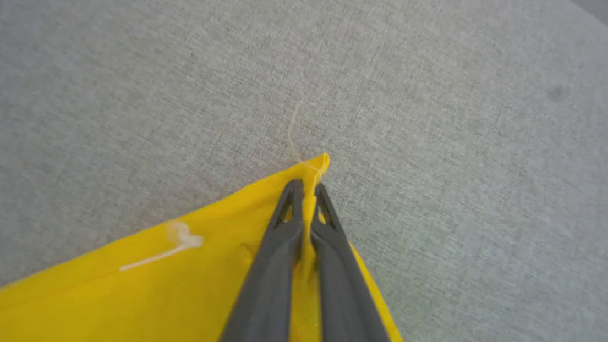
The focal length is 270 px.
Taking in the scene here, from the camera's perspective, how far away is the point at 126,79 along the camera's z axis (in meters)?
0.10

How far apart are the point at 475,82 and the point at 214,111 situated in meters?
0.12

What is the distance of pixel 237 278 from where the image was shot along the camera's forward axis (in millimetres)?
95

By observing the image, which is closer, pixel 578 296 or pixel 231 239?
pixel 231 239

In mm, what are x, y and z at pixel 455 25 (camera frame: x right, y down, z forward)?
(74, -71, 131)

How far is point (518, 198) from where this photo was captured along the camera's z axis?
0.12 metres

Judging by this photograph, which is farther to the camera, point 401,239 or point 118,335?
point 401,239

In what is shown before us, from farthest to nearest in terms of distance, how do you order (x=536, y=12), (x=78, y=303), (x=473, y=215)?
(x=536, y=12)
(x=473, y=215)
(x=78, y=303)

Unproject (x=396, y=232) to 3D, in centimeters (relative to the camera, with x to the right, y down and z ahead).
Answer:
(3.7, 2.4, 11.1)

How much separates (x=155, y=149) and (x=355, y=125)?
7.9 cm

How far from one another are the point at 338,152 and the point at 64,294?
10.8 cm

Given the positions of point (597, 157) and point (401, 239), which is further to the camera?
point (597, 157)

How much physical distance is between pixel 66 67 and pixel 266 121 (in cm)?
7.9

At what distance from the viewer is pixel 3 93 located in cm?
9.2

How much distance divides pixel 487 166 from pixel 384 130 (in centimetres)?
5.0

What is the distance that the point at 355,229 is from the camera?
0.11m

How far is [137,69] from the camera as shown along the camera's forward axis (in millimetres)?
101

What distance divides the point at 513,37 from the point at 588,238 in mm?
104

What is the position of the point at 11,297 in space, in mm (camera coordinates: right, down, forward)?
(-96, 42, 83)

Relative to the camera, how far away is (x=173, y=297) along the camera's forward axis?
0.299 ft

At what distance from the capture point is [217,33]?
0.11 meters

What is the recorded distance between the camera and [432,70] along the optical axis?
124 millimetres

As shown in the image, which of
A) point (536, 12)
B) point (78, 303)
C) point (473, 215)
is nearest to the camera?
point (78, 303)
